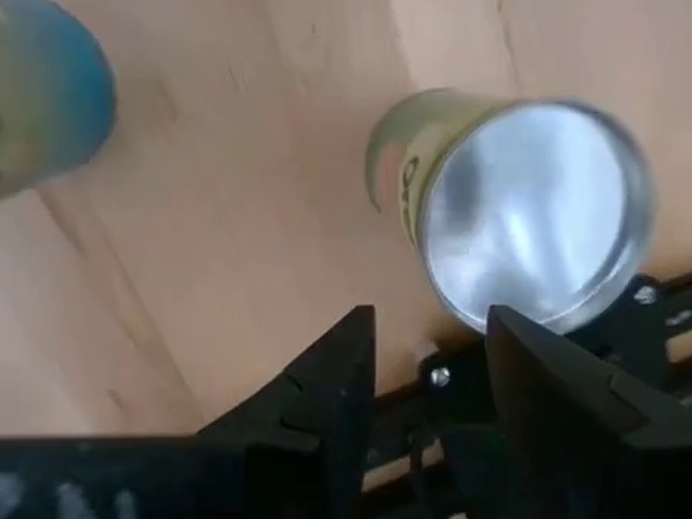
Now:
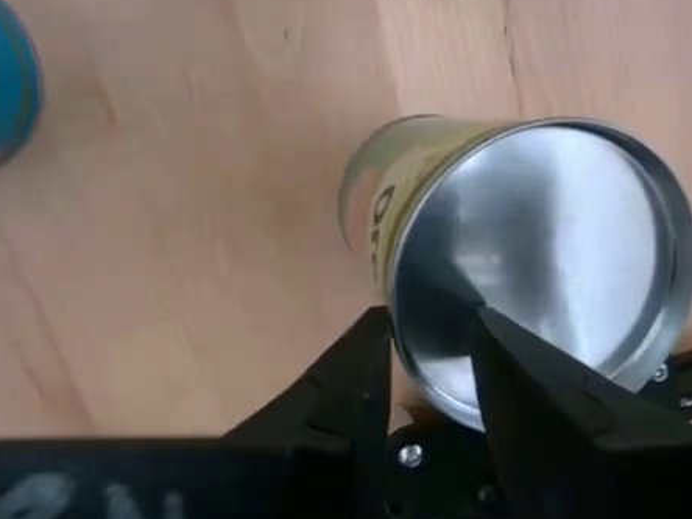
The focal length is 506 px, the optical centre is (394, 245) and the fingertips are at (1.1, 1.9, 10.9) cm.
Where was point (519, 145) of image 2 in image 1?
[515, 123]
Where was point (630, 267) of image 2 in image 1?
[603, 212]
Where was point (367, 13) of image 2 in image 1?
[381, 6]
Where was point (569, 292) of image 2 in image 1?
[559, 234]
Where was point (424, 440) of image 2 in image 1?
[451, 363]
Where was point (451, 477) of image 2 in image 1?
[473, 393]
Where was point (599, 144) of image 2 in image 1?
[577, 117]
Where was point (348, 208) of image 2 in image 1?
[377, 170]
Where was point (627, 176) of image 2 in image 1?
[600, 141]
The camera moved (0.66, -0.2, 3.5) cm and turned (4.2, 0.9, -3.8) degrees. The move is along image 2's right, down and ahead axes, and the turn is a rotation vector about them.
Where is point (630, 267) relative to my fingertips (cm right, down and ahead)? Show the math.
In image 1: (603, 212)
Lens distortion: small
With the camera's turn undone = (603, 212) rotated by (-4.2, -0.9, 3.8) degrees = (594, 263)
Shift in x = 594 − 630 = -36 px
Pixels from centre = 594 − 394 = 200 px
Depth = (focal length × move right − pixels from centre × move ahead) ÷ shift = (506 × 0.66 − 200 × 3.5) ÷ (-36) = (333.96 − 700) ÷ (-36) = -366.04 ÷ (-36) = 10.2 cm
Right of the camera = (x − centre x) × depth ÷ focal length = (630 − 394) × 10.2 ÷ 506 = 4.8 cm
Down from the camera = (y − centre y) × depth ÷ focal length = (267 − 245) × 10.2 ÷ 506 = 0.4 cm
Offset = (right, down, depth) − fingertips = (4.8, 0.4, 10.2) − (1.1, 1.9, 10.9) = (3.7, -1.5, -0.7) cm
If I closed now, would that point be between the fingertips? maybe
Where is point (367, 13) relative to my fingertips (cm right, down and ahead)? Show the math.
In image 1: (381, 6)
Lens distortion: small
With the camera's turn undone = (381, 6) rotated by (-4.2, -0.9, 3.8) degrees = (388, 49)
Shift in y = 49 − 13 = 36 px
Pixels from centre = 49 − 245 = -196 px
Depth = (focal length × move down − pixels from centre × move ahead) ÷ shift = (506 × (-0.2) − (-196) × 3.5) ÷ 36 = (-101.2 − (-686)) ÷ 36 = 584.8 ÷ 36 = 16.2 cm
Right of the camera = (x − centre x) × depth ÷ focal length = (367 − 394) × 16.2 ÷ 506 = -0.9 cm
Down from the camera = (y − centre y) × depth ÷ focal length = (13 − 245) × 16.2 ÷ 506 = -7.4 cm
Offset = (right, down, depth) − fingertips = (-0.9, -7.4, 16.2) − (1.1, 1.9, 10.9) = (-2.0, -9.3, 5.3) cm
If I closed now, would that point be between the fingertips? no
